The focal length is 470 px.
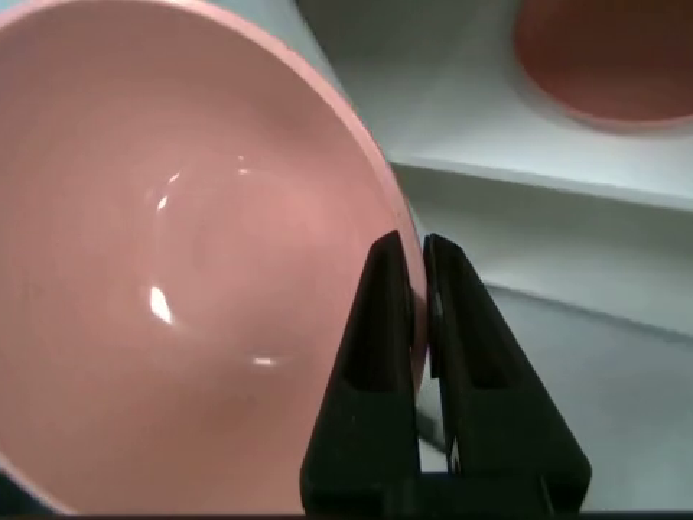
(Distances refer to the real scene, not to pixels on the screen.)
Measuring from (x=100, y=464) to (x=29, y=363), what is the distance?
0.134 ft

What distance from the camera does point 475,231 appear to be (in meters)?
0.566

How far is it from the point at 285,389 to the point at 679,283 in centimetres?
46.8

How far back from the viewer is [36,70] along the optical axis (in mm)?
131

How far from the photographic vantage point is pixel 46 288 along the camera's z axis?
169mm

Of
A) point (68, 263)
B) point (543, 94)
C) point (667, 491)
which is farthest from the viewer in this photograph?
point (667, 491)

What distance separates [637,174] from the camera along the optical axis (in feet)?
0.864

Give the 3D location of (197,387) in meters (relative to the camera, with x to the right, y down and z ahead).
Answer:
(-0.055, 0.048, 0.181)

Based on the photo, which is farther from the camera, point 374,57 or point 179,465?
point 374,57

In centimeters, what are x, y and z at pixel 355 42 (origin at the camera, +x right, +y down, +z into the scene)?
(0.9, -17.1, 37.1)

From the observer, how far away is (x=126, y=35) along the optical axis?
12.6cm

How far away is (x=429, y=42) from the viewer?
1.134ft

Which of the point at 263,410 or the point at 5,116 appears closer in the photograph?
the point at 5,116

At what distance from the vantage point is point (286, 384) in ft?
0.572

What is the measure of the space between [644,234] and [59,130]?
0.529 meters

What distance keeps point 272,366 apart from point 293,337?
0.047 ft

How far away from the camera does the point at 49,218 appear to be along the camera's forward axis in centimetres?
16.6

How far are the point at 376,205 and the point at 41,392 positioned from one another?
12.6cm

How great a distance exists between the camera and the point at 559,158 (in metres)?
0.285

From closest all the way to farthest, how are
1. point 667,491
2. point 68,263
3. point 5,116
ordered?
point 5,116 < point 68,263 < point 667,491

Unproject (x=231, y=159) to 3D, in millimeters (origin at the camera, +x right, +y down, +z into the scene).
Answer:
(-39, -35, 169)

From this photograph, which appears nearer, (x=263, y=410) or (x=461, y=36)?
(x=263, y=410)

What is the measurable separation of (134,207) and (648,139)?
0.277 meters
